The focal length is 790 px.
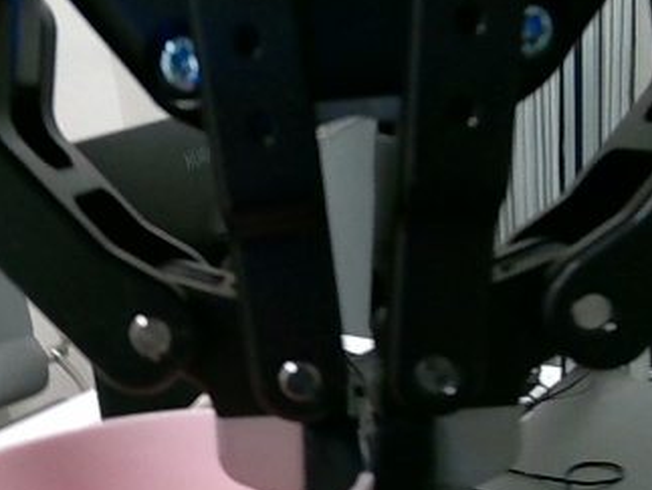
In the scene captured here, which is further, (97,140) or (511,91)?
(97,140)

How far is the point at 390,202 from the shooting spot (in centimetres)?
10.2

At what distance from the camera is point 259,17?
0.092 m

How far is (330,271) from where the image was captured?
0.102 meters

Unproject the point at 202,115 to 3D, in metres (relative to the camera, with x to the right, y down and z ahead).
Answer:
(-0.015, -0.016, 0.097)

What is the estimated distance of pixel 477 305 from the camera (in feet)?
0.339

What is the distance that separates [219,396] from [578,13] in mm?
67

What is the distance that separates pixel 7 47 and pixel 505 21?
0.196 ft

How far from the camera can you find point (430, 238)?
0.100 meters

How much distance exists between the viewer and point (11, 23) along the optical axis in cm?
9.8

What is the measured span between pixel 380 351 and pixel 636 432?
994mm

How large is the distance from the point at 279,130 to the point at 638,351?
58 millimetres

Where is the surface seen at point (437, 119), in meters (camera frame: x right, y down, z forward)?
(0.012, -0.014, 0.096)

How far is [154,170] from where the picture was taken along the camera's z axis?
812 millimetres

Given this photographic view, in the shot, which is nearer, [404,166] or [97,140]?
[404,166]

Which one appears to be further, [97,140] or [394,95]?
[97,140]

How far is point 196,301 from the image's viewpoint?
0.107 meters

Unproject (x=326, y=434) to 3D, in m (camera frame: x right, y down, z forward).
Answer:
(0.000, 0.027, 0.108)

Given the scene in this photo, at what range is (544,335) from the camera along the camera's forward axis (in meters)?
0.111
